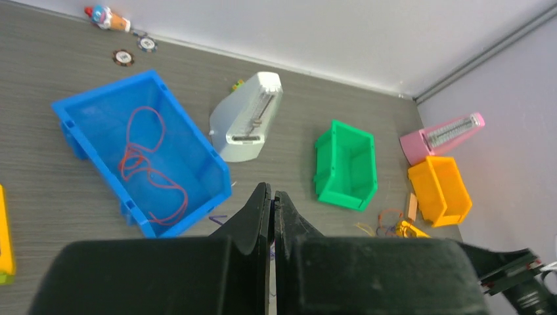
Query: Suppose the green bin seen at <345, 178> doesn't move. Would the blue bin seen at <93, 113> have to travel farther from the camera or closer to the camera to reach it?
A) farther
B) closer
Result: A
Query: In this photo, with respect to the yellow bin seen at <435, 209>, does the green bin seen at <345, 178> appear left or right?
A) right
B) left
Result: B
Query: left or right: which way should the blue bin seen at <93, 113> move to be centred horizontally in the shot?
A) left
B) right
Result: B
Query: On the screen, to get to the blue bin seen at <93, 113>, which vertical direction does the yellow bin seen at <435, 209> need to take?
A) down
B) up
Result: B
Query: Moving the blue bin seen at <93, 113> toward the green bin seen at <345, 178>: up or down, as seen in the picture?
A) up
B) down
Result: B
